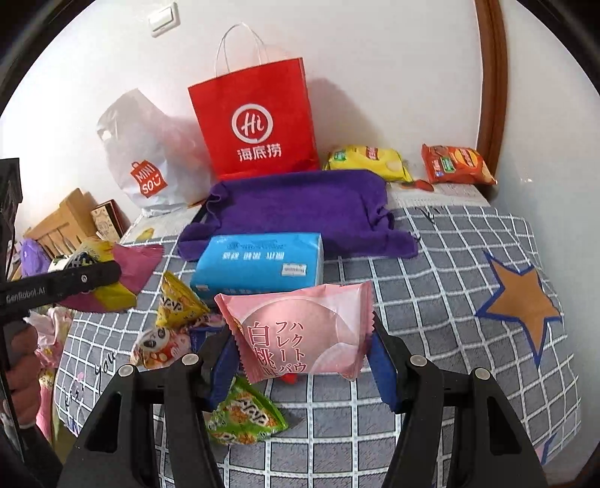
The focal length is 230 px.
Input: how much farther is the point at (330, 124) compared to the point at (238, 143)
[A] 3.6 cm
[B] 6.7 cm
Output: [B] 6.7 cm
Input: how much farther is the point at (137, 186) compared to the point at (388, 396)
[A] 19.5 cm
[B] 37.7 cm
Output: [B] 37.7 cm
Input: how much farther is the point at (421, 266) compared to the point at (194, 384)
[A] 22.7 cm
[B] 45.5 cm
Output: [A] 22.7 cm
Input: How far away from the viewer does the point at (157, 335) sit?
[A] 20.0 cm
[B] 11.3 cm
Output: [A] 20.0 cm
